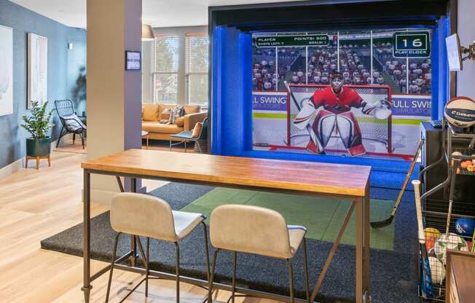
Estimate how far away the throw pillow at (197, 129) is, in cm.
835.2
